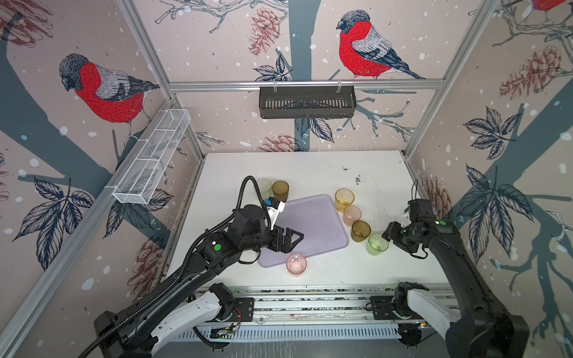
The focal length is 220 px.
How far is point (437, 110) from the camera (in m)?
1.017
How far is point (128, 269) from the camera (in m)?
0.737
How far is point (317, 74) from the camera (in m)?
0.940
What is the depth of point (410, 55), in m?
0.879
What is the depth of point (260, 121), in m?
1.119
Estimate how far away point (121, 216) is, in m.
0.718
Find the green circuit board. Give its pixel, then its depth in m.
(214, 332), 0.715 m
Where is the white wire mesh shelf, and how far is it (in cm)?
(135, 185), 70.7 cm
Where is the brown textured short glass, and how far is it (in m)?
(360, 229), 0.894 m
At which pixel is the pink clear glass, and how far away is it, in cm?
(296, 264), 83.8 cm
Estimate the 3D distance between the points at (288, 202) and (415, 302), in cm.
59.1
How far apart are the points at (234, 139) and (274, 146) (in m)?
0.221
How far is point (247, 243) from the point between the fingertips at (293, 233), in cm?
18.2
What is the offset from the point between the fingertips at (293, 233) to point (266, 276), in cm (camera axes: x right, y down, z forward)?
-10.3, 20.1, 13.5
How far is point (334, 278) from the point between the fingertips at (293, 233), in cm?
27.4
